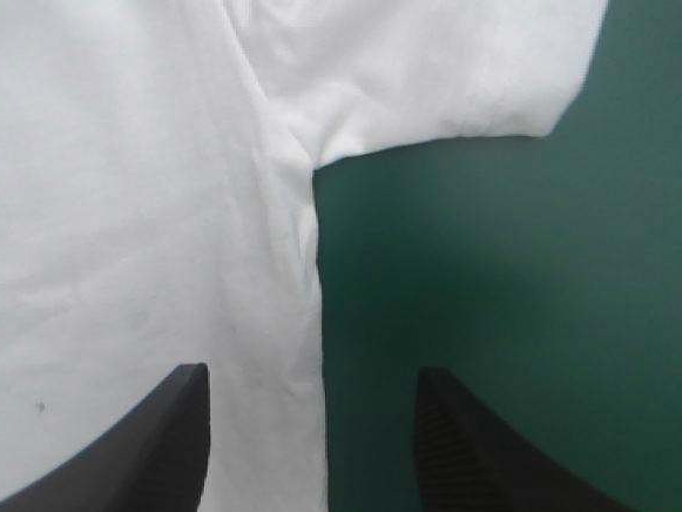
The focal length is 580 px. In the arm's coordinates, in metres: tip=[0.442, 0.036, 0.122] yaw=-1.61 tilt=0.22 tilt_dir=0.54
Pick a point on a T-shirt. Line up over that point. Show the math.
T-shirt: at (127, 147)
Going straight down, the gripper lands at: (327, 346)
Gap right in the picture ≈ -0.056 m
Gap up in the picture ≈ 0.053 m
Picture right, in the arm's axes = (cos(yaw), sin(yaw)) = (cos(-1.61), sin(-1.61)) = (-0.039, -0.999)
Picture up, in the arm's axes = (-sin(yaw), cos(yaw)) = (0.999, -0.039)
Move = gap right × picture right + gap up × picture up = -0.056 × (-0.039, -0.999) + 0.053 × (0.999, -0.039) = (0.055, 0.054) m
New position = tip + move = (0.442, 0.036) + (0.055, 0.054) = (0.497, 0.090) m
Distance to move = √(0.055² + 0.054²) = 0.077 m
Lined up to begin with (within 0.02 m)? 0.077 ≥ 0.02, so no
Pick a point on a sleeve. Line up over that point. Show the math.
Sleeve: at (362, 75)
Going straight down, the gripper lands at: (327, 346)
Gap right in the picture ≈ 0.006 m
Gap up in the picture ≈ 0.072 m
Picture right, in the arm's axes = (cos(yaw), sin(yaw)) = (cos(-1.61), sin(-1.61)) = (-0.039, -0.999)
Picture up, in the arm's axes = (-sin(yaw), cos(yaw)) = (0.999, -0.039)
Move = gap right × picture right + gap up × picture up = 0.006 × (-0.039, -0.999) + 0.072 × (0.999, -0.039) = (0.072, -0.009) m
New position = tip + move = (0.442, 0.036) + (0.072, -0.009) = (0.514, 0.027) m
Distance to move = √(0.072² + (-0.009)²) = 0.073 m
Lined up to begin with (within 0.02 m)? 0.073 ≥ 0.02, so no
